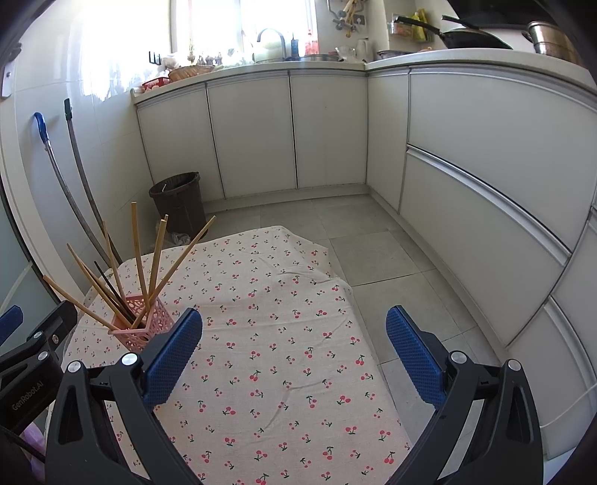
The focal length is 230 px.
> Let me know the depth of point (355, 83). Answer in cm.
about 91.9 cm
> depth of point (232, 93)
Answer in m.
about 0.893 m
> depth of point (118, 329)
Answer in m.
about 0.230 m
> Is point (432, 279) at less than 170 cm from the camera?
yes
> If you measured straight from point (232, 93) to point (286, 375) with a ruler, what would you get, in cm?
about 112.9 cm
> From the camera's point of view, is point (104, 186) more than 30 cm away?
yes
